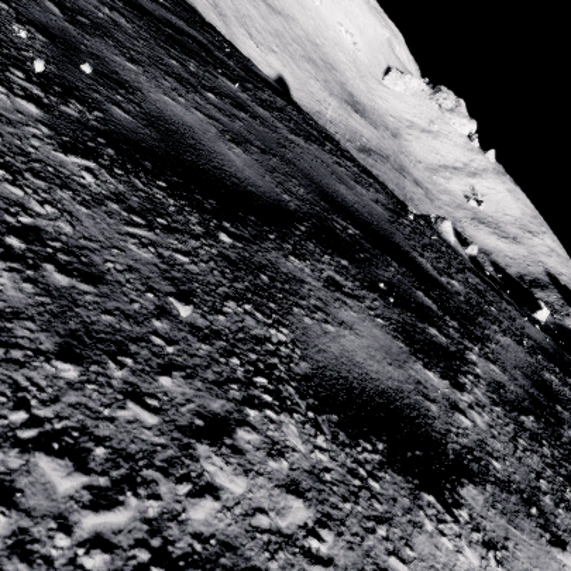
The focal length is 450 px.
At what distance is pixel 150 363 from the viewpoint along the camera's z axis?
0.94 metres

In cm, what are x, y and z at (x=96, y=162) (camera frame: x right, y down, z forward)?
(-59, -38, 138)

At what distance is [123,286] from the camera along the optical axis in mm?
1055

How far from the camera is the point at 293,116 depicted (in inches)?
188

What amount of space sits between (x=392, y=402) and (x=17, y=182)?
1310 millimetres

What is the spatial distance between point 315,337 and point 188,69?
2.50 m

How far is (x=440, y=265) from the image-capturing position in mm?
3977

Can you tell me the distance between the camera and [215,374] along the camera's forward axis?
105 cm

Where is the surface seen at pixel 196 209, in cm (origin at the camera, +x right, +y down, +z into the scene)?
(-32, -27, 162)

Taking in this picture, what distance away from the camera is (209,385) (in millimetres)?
1014

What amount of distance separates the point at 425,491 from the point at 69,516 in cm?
101

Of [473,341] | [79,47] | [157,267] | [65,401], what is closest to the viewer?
[65,401]

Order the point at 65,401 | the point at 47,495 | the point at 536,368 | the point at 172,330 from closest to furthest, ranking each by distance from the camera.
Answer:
the point at 47,495 → the point at 65,401 → the point at 172,330 → the point at 536,368

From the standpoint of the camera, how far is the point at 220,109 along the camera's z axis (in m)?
2.94

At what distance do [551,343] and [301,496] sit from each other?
5.18 metres

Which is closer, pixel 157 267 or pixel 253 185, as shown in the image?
pixel 157 267

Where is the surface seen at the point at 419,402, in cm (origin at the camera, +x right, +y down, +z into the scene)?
(49, 44, 171)

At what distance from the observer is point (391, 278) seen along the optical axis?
267 centimetres

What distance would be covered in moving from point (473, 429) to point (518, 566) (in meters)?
0.57

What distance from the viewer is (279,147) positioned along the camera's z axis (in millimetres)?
3239

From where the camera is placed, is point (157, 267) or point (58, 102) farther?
point (58, 102)

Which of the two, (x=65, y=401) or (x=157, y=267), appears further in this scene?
(x=157, y=267)

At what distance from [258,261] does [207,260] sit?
280mm
